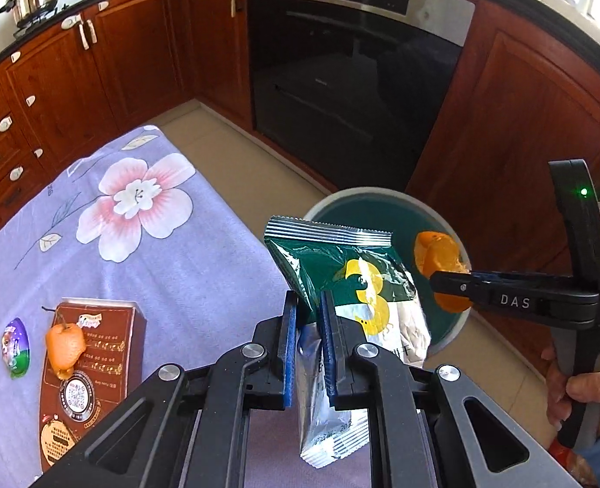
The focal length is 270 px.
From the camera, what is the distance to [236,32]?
624mm

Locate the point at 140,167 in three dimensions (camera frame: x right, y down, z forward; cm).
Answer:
(-20.6, -9.6, 29.2)

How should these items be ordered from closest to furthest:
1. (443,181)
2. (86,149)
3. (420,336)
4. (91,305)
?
(420,336) → (91,305) → (443,181) → (86,149)

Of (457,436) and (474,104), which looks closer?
(457,436)

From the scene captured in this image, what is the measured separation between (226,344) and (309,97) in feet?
2.110

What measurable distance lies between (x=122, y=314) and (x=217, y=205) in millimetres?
143

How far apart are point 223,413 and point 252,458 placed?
15.1 centimetres

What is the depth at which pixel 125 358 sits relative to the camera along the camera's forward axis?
0.508ft

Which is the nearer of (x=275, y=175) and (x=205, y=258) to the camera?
(x=205, y=258)

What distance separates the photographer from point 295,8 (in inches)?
17.68

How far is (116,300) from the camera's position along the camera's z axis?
0.606 feet

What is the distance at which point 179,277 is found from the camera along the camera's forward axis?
0.721ft

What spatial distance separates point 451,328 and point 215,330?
0.246m

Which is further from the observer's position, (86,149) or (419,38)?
(86,149)

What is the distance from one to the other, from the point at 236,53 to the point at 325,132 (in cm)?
42.1

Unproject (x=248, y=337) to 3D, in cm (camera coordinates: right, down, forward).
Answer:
(-4.0, 7.2, 19.7)

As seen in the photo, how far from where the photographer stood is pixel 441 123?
411 millimetres

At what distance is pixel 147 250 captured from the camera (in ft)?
0.760

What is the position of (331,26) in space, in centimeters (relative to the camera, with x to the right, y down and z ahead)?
(6.6, -46.3, 43.3)

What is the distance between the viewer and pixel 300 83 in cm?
62.0

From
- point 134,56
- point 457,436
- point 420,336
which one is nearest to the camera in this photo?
point 457,436

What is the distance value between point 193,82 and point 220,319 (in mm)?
1240

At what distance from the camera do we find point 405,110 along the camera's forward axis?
457 millimetres
